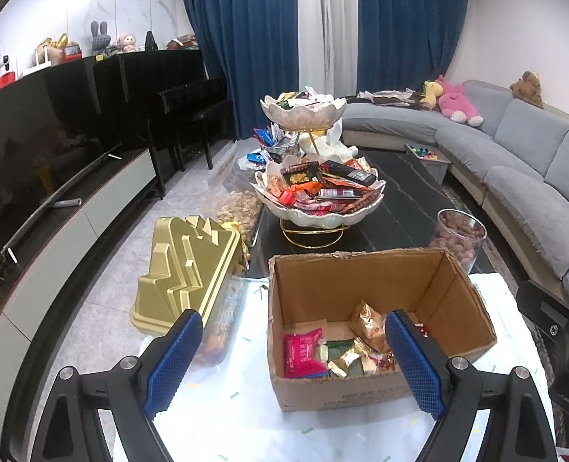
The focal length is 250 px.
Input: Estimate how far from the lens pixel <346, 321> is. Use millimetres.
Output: 367 millimeters
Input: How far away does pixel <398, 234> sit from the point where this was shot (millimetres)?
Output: 543 millimeters
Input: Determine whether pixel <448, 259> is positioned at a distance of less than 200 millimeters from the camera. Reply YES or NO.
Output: NO
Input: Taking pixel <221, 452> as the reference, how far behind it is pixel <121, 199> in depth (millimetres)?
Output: 982 millimeters
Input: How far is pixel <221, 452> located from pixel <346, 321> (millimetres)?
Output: 274 millimeters
